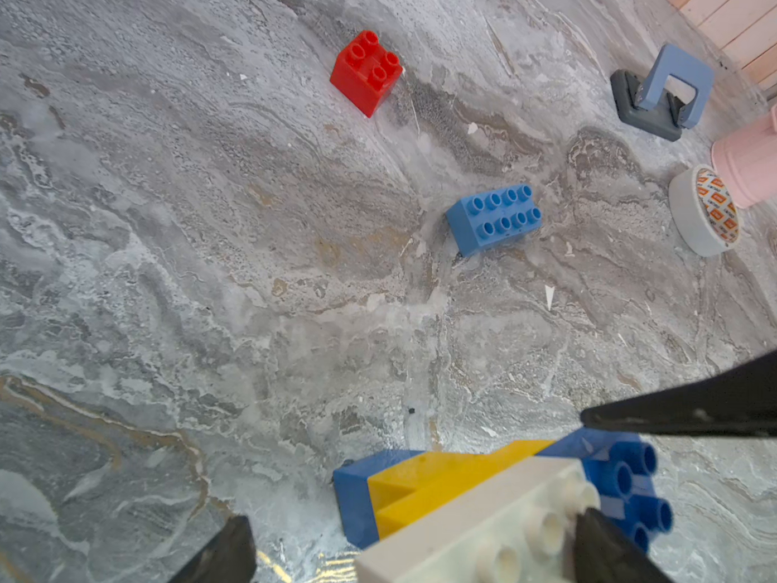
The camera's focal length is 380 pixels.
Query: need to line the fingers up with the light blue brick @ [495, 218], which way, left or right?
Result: Right.
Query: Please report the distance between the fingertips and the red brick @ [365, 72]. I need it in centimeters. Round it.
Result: 23 cm.
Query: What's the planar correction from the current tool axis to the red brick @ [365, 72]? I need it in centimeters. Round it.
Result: Left 3 cm, up 11 cm.
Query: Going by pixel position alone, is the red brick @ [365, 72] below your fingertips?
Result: No.
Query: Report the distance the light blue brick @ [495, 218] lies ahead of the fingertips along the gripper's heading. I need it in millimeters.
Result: 184 mm.
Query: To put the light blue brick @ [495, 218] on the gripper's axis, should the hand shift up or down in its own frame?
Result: Up.
